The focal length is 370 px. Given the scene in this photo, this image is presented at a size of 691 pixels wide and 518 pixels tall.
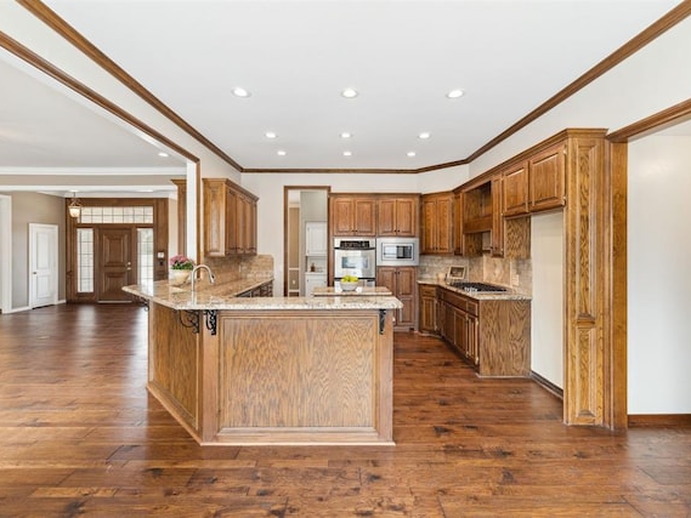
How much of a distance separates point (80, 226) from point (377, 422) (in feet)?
34.5

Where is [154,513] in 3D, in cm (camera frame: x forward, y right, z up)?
(199, -103, -137)

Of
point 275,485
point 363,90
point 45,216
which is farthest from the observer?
point 45,216

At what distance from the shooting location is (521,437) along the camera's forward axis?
279 centimetres

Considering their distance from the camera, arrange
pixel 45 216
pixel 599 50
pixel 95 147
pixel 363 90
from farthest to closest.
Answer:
pixel 45 216 > pixel 95 147 > pixel 363 90 > pixel 599 50

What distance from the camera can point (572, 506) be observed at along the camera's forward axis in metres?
2.04

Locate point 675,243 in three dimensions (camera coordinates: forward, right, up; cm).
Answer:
(294, 265, 13)

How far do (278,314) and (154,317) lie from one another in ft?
5.85

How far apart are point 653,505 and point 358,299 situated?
6.93ft

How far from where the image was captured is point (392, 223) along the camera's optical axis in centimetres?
630

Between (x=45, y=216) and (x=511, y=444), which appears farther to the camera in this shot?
(x=45, y=216)

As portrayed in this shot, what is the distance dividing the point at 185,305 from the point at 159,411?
1.32 m

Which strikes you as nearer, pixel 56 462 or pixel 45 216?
pixel 56 462

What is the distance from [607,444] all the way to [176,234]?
9.89 m

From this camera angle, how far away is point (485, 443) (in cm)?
269

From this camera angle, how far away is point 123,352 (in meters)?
5.10

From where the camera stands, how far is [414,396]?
356 centimetres

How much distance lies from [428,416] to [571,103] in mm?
3048

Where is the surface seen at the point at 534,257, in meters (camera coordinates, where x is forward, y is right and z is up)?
(4.12, 2.13, 0.01)

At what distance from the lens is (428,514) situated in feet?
6.47

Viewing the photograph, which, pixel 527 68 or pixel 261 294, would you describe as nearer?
pixel 527 68

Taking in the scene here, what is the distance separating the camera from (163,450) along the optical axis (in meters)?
2.61

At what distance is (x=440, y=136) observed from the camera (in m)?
4.62
